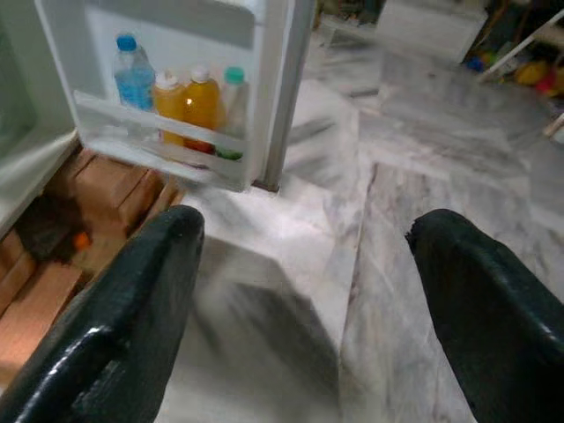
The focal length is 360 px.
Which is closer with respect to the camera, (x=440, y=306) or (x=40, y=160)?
(x=440, y=306)

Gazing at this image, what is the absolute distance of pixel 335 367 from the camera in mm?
829

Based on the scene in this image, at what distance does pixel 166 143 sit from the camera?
0.664m

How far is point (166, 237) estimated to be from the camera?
0.248ft

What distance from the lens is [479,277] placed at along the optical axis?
0.071 metres

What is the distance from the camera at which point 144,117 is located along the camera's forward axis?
596mm

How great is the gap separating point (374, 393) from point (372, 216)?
52.3 cm

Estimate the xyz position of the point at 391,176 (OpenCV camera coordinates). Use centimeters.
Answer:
(39.6, -10.9, 130.6)

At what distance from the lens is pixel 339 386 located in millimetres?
806

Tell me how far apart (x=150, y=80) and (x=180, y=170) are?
17.6 centimetres

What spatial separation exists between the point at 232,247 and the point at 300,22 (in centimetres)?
62.6

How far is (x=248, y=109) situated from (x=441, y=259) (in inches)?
18.67

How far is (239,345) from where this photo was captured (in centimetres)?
83.3

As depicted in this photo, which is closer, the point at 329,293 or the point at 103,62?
the point at 103,62

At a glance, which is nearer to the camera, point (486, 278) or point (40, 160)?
point (486, 278)

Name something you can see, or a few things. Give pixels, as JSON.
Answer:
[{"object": "blue-capped water bottle", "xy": [132, 75]}]

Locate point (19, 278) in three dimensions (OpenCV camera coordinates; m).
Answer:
(-0.519, 0.141, 0.708)

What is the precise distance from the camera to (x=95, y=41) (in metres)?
0.580
